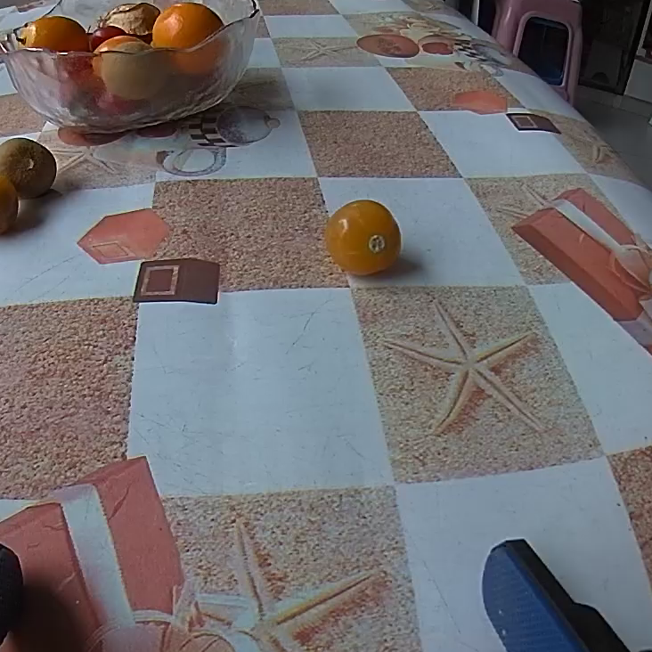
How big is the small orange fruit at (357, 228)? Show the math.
Actual size ≈ 2.3 cm
Opposite edges: (345, 204), (379, 271)
Size in the image = √((379 - 345)² + (271 - 204)²) = 75 px
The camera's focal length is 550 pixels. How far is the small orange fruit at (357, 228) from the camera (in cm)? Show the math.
Depth = focal length × actual size / size in the image = 550 × 2.3 / 75 = 16.9 cm
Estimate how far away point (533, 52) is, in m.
1.24
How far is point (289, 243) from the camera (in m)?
0.18
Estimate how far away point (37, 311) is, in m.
0.16
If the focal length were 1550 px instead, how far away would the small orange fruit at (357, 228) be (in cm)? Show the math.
Depth = focal length × actual size / size in the image = 1550 × 2.3 / 75 = 47.5 cm
